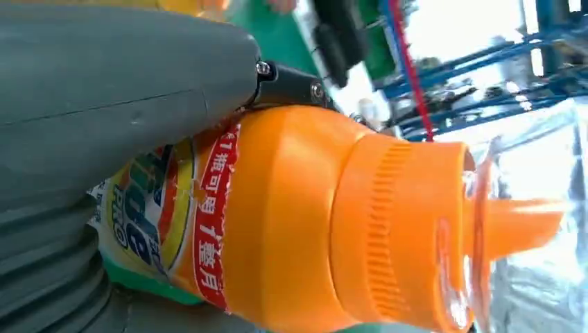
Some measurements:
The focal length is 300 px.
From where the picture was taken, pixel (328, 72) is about 75.9 centimetres away.
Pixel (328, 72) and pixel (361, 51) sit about 11.1 centimetres from each other.
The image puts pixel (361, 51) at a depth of 78.0 centimetres.
